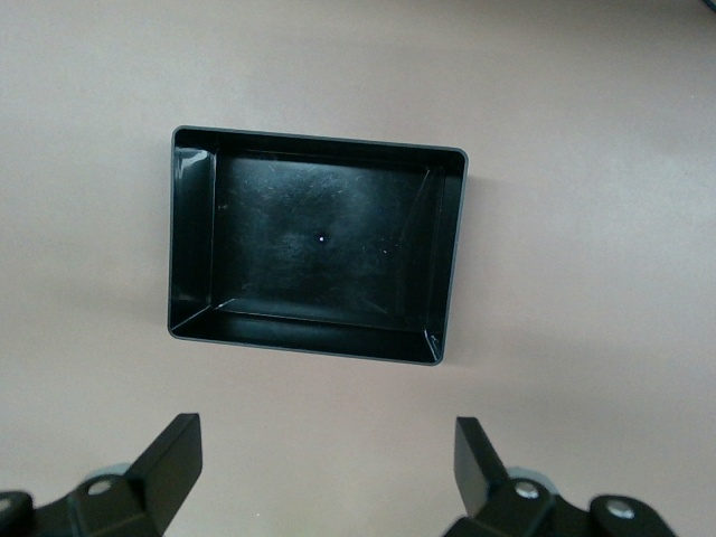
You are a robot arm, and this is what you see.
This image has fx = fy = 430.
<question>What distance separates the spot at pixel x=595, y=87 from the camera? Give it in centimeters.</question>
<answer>The spot at pixel x=595, y=87 sits about 53.5 cm away.</answer>
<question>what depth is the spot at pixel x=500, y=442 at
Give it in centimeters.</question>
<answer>The spot at pixel x=500, y=442 sits about 60.4 cm away.</answer>
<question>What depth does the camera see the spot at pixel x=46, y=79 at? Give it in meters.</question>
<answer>It's 0.573 m away.</answer>
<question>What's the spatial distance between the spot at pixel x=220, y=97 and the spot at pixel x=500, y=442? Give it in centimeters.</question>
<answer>60.3 cm</answer>
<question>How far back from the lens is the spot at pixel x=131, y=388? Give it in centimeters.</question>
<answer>The spot at pixel x=131, y=388 sits about 62.5 cm away.</answer>
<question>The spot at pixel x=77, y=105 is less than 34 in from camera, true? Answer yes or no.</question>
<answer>Yes.</answer>
